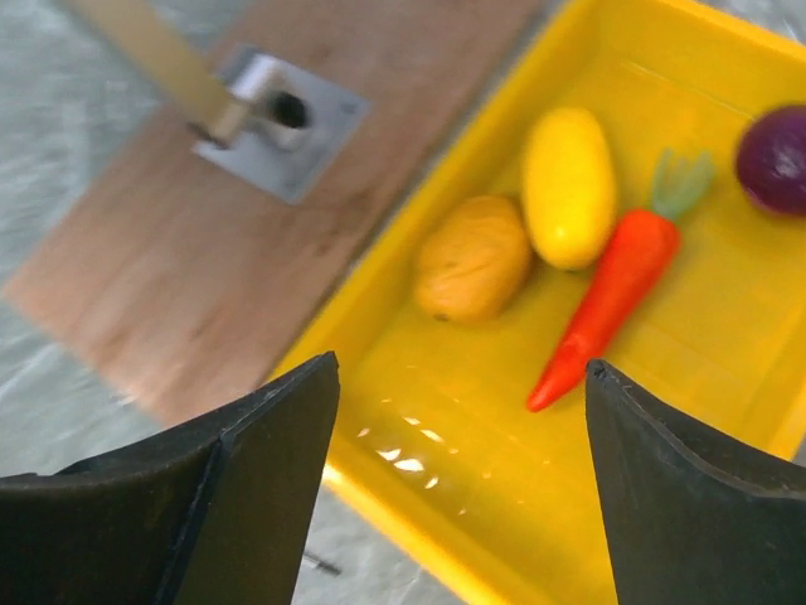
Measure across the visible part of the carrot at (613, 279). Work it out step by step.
Actual span ≈ 3.2 cm
Endpoints: (596, 270), (644, 296)
Apparent span = sqrt((644 - 596)^2 + (296 - 270)^2) = 55 px
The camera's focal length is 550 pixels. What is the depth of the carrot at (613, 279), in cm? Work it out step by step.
Depth = focal length * actual span / apparent span = 550 * 3.2 / 55 = 32.0 cm
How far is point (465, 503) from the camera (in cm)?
32.9
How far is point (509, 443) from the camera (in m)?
0.336
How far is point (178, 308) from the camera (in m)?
0.382
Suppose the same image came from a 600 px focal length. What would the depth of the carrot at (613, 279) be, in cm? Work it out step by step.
Depth = focal length * actual span / apparent span = 600 * 3.2 / 55 = 34.9 cm
